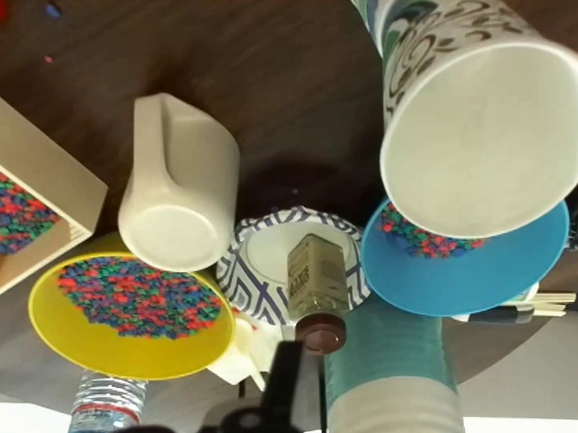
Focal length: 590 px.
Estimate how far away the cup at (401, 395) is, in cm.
53.5
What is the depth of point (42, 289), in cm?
51.2
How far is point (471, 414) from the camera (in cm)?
123.6
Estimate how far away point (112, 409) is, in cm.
56.5
